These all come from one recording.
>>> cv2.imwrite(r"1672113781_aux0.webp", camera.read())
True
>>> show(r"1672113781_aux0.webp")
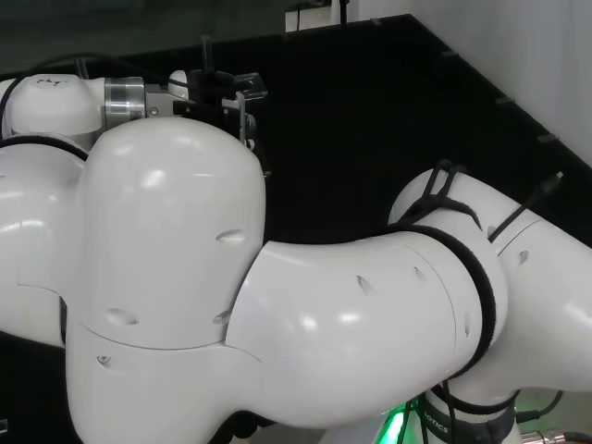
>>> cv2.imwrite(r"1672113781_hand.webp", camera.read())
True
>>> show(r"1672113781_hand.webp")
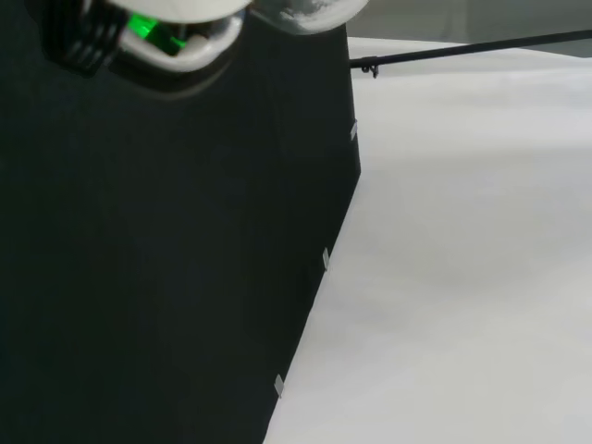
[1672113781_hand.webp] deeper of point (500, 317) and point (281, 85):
Point (500, 317).
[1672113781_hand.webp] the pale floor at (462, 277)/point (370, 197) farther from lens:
Point (370, 197).
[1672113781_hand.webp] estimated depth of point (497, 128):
1194 mm.
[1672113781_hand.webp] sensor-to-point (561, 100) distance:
1229 mm.
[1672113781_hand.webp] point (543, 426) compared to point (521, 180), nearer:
Point (543, 426).
